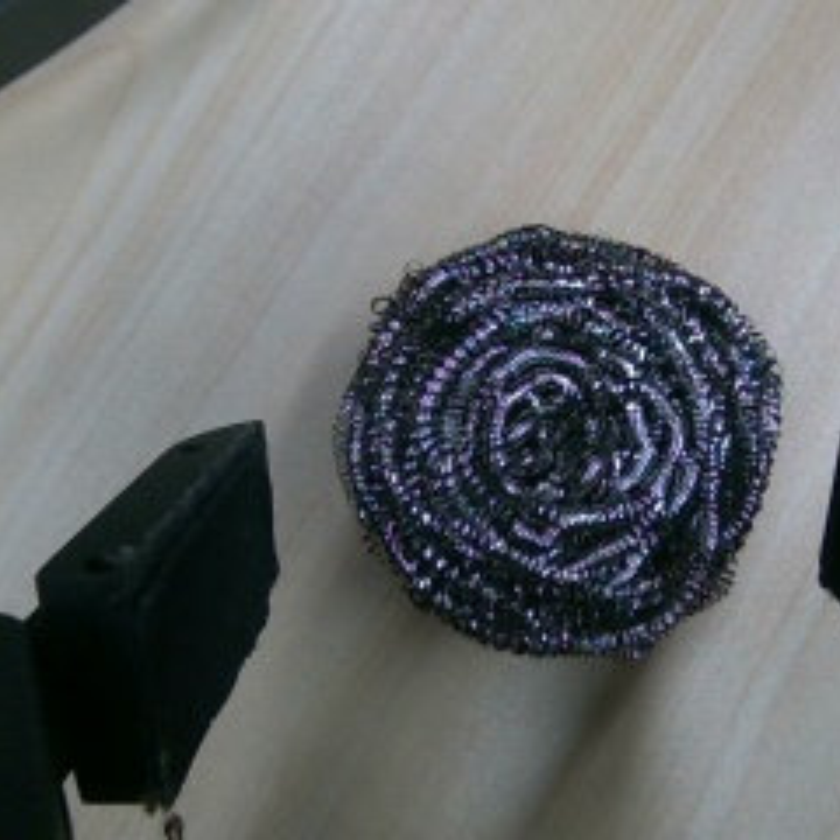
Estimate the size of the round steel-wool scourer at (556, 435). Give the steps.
Actual span ≈ 5.4 cm
Edges: (483, 638), (626, 246)
Apparent span = √((626 − 483)² + (638 − 246)²) = 417 px
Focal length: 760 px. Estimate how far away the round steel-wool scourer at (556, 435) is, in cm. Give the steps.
Depth = focal length × actual span ÷ apparent span = 760 × 5.4 ÷ 417 = 9.8 cm
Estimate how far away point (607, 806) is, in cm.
12.5
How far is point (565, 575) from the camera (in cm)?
9.0
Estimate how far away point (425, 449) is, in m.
0.09
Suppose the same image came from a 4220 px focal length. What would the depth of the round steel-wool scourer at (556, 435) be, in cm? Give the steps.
Depth = focal length × actual span ÷ apparent span = 4220 × 5.4 ÷ 417 = 54.6 cm
